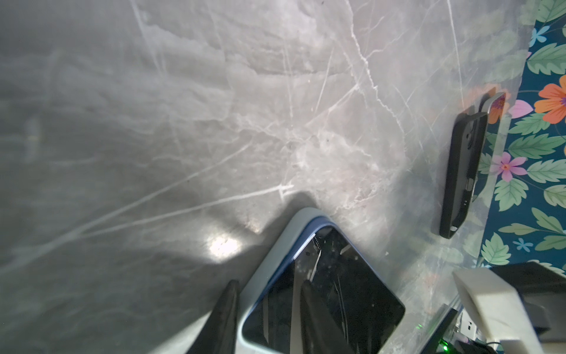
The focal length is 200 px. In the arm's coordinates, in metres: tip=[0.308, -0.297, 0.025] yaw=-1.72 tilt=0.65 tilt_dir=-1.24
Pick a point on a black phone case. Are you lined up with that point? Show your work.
Black phone case: at (468, 132)
Spot straight below the gripper: (260, 283)
Error right in the picture ≈ 0.285 m
Error up in the picture ≈ 0.075 m
Picture right, in the arm's axes = (cos(yaw), sin(yaw)) = (cos(-1.72), sin(-1.72)) = (-0.149, -0.989)
Picture up, in the arm's axes = (-sin(yaw), cos(yaw)) = (0.989, -0.149)
Move = error right × picture right + error up × picture up = 0.285 × (-0.149, -0.989) + 0.075 × (0.989, -0.149) = (0.032, -0.293) m
New position = tip + move = (0.308, -0.297) + (0.032, -0.293) = (0.340, -0.590) m
Distance to move = √(0.032² + (-0.293)²) = 0.295 m
Lined up (within 0.02 m)? 0.295 ≥ 0.02, so no
